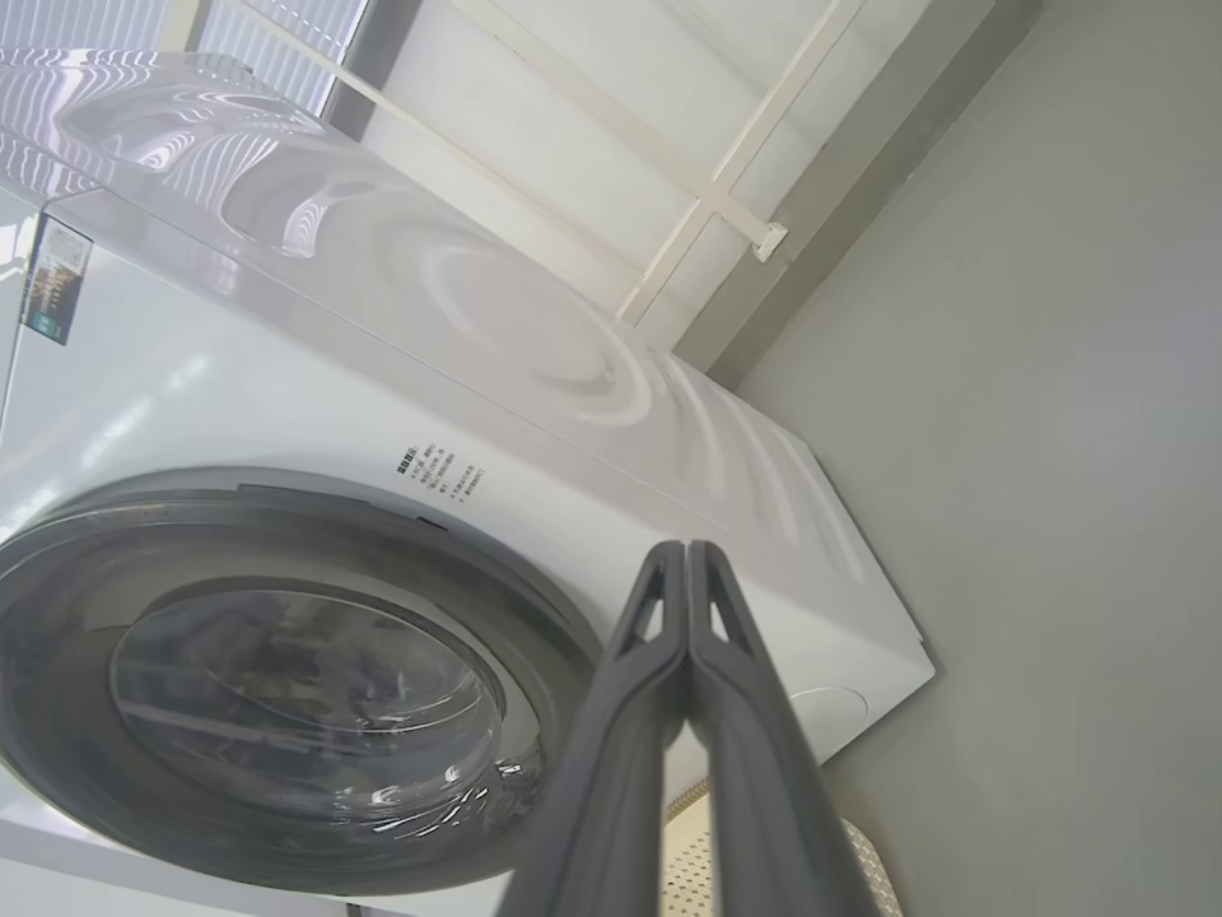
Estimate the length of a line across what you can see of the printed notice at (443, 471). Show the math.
Real size ≈ 4.7 cm
Edges: (407, 452), (475, 489)
Size in pixels = sqrt((475 - 407)^2 + (489 - 452)^2) = 77 px
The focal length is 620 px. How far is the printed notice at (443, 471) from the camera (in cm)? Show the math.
Depth = focal length * real size / size in pixels = 620 * 4.7 / 77 = 37.8 cm
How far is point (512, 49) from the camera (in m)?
1.055
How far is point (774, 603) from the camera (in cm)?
49.5
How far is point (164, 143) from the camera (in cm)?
41.7
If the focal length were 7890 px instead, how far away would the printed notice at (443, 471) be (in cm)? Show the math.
Depth = focal length * real size / size in pixels = 7890 * 4.7 / 77 = 481.6 cm
